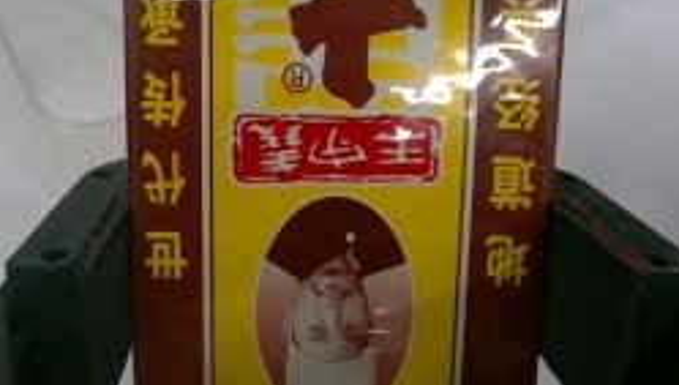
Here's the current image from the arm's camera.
Question: What distance is there between the point at (644, 356) and the point at (486, 200), in meters?
Answer: 0.025 meters.

Question: How far away from the viewer does the point at (486, 200) sit, in meters?
Answer: 0.082 meters.

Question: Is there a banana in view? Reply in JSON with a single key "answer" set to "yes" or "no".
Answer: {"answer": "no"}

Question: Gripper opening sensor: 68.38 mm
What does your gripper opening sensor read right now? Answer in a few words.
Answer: 68.38 mm

Question: Say how far the box located at (334, 178) is from the point at (546, 320). (Unit: meters)
Answer: 0.036 meters.

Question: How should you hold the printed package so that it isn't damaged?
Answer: Grip its sides gently, without crushing

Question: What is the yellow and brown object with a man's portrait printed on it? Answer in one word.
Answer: Box

Question: How far is it from the point at (497, 28) over to the point at (88, 214), in meters?
Answer: 0.058 meters.

